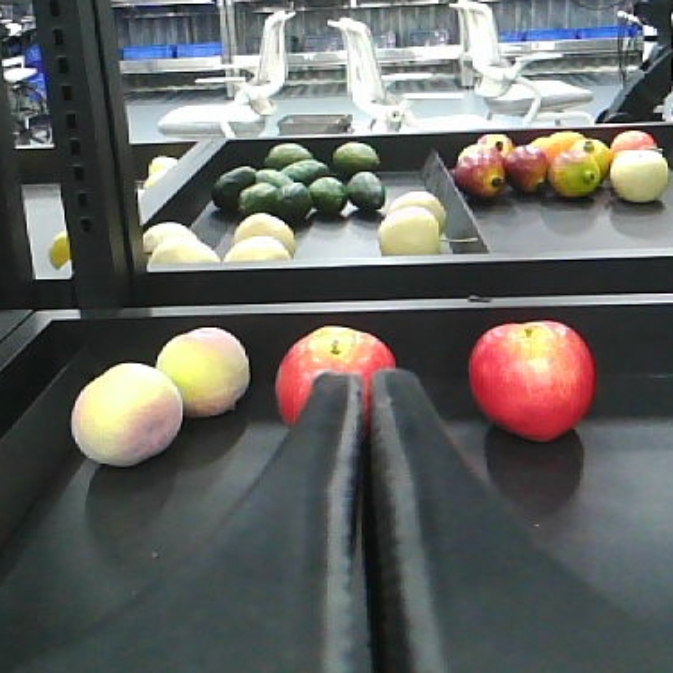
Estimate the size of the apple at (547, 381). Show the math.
Actual size ≈ 9.7 cm
Opposite edges: (469, 381), (595, 381)
Apparent size = 595 − 469 = 126 px
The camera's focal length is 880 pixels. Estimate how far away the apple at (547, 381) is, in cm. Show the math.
Distance from the camera = focal length × actual size ÷ apparent size = 880 × 9.7 ÷ 126 = 67.7 cm
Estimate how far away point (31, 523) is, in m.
0.628
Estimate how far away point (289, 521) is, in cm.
7.9
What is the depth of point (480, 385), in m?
0.701
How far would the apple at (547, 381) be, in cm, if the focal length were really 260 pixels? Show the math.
Distance from the camera = focal length × actual size ÷ apparent size = 260 × 9.7 ÷ 126 = 20.0 cm
